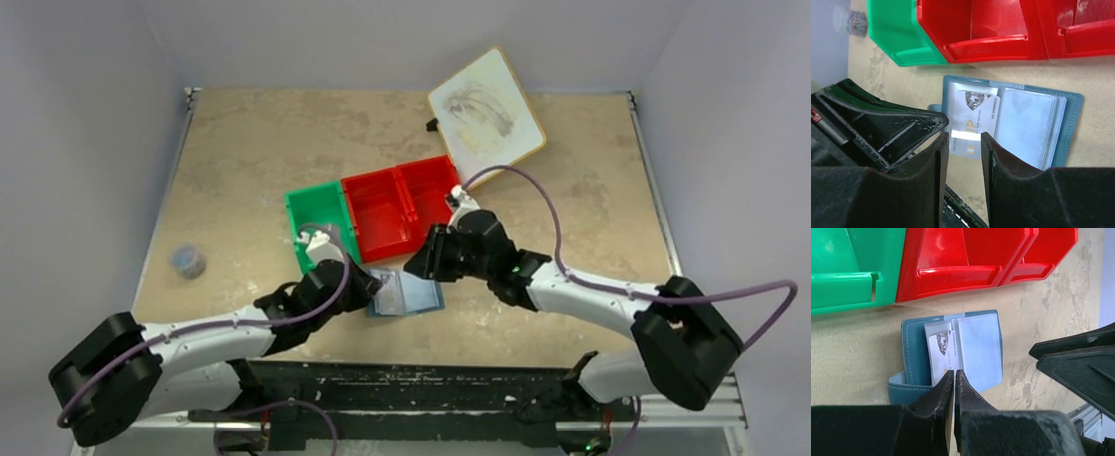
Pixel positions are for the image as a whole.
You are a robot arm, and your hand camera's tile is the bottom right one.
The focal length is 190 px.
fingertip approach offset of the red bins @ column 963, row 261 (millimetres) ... 133
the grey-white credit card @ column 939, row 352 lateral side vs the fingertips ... left
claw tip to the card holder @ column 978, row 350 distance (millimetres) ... 79
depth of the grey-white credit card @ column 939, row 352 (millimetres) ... 181
